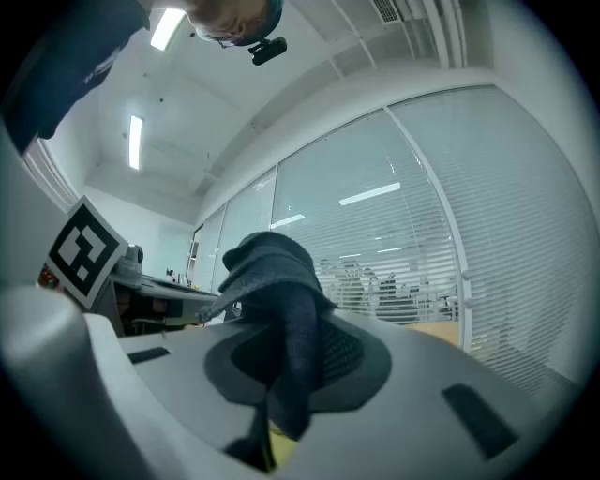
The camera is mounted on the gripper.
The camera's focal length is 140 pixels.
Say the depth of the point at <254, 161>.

roughly 1778 millimetres

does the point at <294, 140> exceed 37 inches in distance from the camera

yep

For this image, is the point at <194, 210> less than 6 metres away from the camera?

yep

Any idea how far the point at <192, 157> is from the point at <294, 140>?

roughly 2518 millimetres

